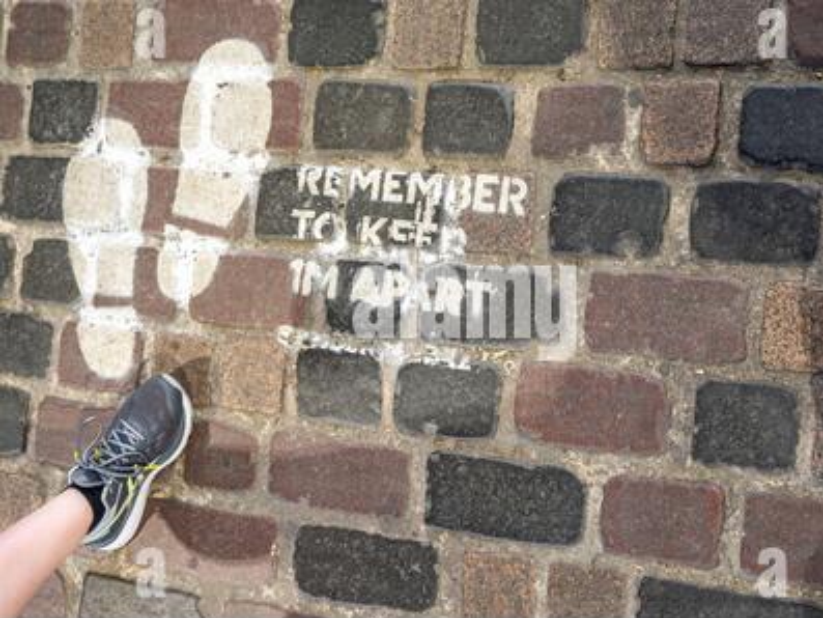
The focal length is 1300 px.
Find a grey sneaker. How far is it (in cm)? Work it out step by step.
Position in the image: (131, 459)
Opposite edges: (88, 546), (171, 378)
Apparent size = √((171 − 88)² + (546 − 378)²) = 187 px
Real size ≈ 27.0 cm
Depth = focal length × real size / apparent size = 1300 × 27.0 / 187 = 187.7 cm
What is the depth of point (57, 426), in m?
1.948
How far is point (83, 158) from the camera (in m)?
1.928
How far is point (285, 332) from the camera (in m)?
1.849
